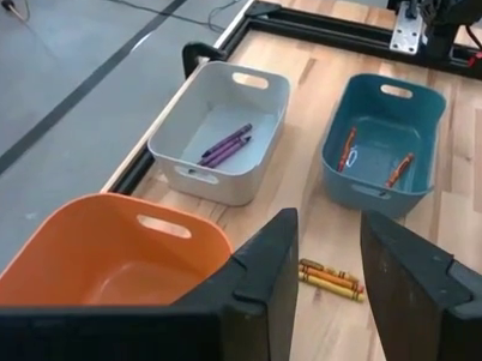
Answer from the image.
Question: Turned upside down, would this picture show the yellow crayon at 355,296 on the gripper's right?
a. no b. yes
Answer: a

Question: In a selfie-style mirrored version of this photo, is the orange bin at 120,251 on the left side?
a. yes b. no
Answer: b

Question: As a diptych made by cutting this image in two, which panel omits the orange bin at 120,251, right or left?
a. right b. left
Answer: a

